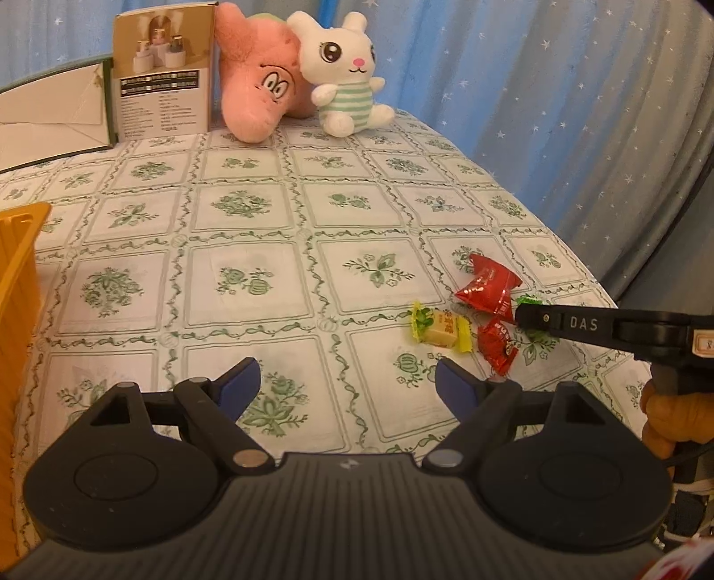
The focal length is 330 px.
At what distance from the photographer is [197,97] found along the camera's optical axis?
34.8 centimetres

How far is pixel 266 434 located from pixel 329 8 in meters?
0.647

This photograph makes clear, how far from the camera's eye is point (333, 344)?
19.9cm

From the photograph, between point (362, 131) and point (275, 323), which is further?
point (362, 131)

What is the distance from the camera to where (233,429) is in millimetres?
69

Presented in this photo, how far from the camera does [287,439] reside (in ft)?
0.502

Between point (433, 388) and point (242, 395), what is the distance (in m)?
0.118

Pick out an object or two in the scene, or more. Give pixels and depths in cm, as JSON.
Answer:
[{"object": "small red candy", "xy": [496, 346], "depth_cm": 20.2}, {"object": "pink plush", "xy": [259, 94], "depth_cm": 35.2}, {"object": "white bunny plush", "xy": [348, 85], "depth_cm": 38.0}, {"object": "yellow candy", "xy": [440, 328], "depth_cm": 20.8}, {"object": "product box", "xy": [161, 72], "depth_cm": 30.5}, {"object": "large red packet", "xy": [489, 283], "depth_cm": 22.6}]

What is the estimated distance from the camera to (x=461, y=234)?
309 millimetres

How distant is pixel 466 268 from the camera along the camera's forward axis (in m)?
0.277

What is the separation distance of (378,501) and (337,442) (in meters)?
0.117

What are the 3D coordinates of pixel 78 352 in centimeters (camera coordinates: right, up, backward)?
(-16.8, -4.4, -15.4)

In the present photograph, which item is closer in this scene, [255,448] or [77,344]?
[255,448]

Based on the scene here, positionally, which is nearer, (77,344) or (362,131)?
(77,344)

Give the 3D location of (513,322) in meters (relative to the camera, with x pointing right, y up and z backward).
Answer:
(0.123, -0.030, -0.226)

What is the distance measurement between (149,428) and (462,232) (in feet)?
1.005

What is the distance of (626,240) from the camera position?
795mm

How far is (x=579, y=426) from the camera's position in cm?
6.1
